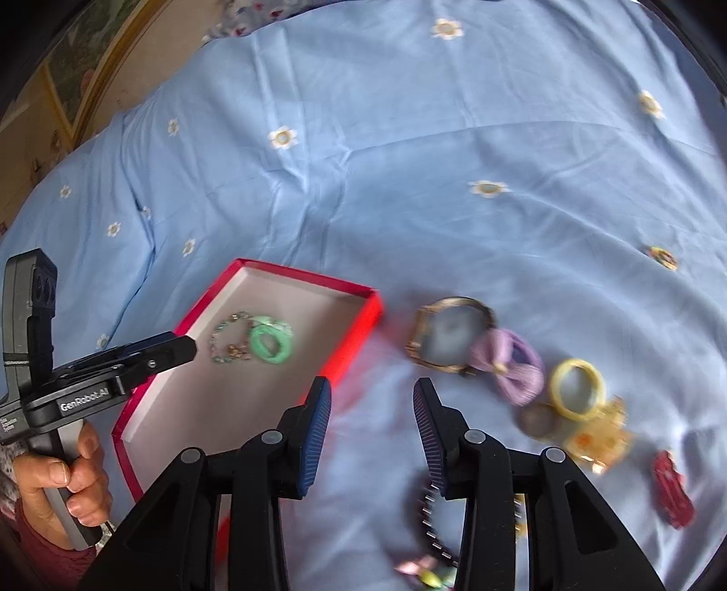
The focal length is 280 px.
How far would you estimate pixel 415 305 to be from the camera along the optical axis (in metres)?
0.226

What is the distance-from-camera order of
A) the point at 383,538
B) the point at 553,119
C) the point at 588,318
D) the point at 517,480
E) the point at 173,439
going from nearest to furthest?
the point at 517,480 < the point at 383,538 < the point at 588,318 < the point at 173,439 < the point at 553,119

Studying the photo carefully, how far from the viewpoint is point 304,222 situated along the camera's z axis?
1.276 ft

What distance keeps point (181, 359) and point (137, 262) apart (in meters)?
0.668

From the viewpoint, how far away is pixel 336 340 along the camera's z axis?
0.747 feet

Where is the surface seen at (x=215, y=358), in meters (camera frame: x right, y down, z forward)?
(-0.162, 0.049, 0.259)

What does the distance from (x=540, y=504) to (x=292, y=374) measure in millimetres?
202

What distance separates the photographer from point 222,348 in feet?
0.873

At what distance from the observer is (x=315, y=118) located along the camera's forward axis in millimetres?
365

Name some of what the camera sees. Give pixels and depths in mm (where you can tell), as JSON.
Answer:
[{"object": "beaded bracelet", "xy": [223, 343]}, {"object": "yellow ring", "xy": [577, 387]}, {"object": "flowered sheet", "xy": [409, 159], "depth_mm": 343}, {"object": "red clip", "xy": [673, 489]}, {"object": "dark spiked bracelet", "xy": [430, 514]}, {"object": "purple bow tie", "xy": [514, 364]}]

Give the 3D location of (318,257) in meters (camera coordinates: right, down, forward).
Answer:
(-0.060, -0.064, 0.323)

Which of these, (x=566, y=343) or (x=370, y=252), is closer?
(x=566, y=343)

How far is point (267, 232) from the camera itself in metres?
0.421

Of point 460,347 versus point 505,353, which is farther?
point 460,347

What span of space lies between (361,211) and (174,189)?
51.5cm

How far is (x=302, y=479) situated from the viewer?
6.3 cm

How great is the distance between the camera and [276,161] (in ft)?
1.294

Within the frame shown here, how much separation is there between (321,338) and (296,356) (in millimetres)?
27
